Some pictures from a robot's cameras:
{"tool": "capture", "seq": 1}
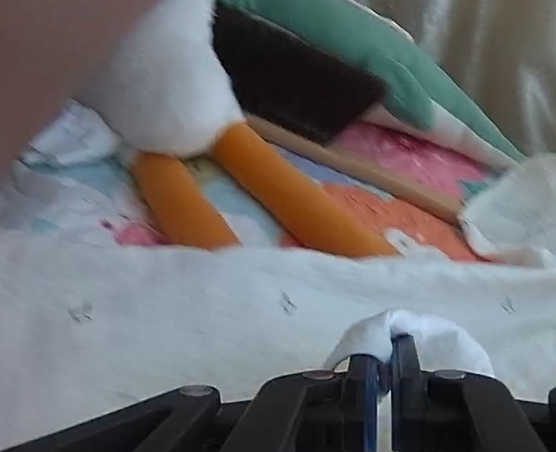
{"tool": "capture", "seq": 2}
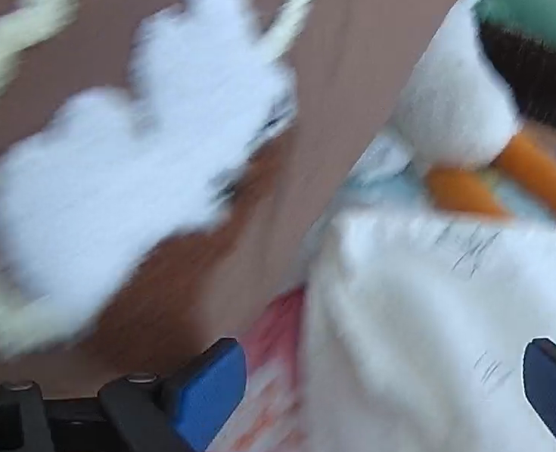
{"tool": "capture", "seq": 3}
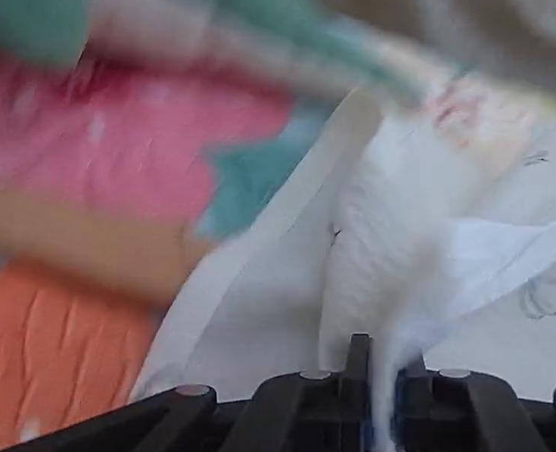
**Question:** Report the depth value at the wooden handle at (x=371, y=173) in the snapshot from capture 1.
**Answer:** It's 17.4in away.

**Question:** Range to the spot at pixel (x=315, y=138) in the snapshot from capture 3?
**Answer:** Maybe 9.3in.

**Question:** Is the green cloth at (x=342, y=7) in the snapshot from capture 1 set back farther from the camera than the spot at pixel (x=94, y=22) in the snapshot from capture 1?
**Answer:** Yes.

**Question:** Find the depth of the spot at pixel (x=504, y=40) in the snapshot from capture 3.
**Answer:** The camera is 20.1in from the spot at pixel (x=504, y=40) in the snapshot from capture 3.

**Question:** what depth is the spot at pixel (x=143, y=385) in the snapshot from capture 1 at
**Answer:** The camera is 8.6in from the spot at pixel (x=143, y=385) in the snapshot from capture 1.

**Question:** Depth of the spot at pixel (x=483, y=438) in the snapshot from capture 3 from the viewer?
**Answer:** Close to 3.0in.

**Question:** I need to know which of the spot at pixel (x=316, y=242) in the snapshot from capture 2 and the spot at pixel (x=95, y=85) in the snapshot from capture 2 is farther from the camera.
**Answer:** That's the spot at pixel (x=316, y=242) in the snapshot from capture 2.

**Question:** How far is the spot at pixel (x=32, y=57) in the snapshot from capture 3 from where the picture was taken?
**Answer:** Roughly 6.1in from the viewpoint.

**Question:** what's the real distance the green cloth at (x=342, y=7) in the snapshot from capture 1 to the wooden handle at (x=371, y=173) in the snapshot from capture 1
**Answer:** roughly 6.0in

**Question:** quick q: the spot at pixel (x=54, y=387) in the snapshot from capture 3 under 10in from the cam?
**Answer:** Yes.

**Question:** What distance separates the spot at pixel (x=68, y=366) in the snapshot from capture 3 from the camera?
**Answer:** About 5.9in from the camera.

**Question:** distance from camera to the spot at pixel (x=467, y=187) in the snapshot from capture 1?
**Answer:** The spot at pixel (x=467, y=187) in the snapshot from capture 1 sits about 19.4in away.

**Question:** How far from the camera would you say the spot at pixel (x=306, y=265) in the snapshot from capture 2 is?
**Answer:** About 11.4in.

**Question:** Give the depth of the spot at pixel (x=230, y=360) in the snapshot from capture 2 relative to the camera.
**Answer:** That's 5.0in.

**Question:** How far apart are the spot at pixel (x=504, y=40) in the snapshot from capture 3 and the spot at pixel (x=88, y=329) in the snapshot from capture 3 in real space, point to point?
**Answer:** That's roughly 19.6in.

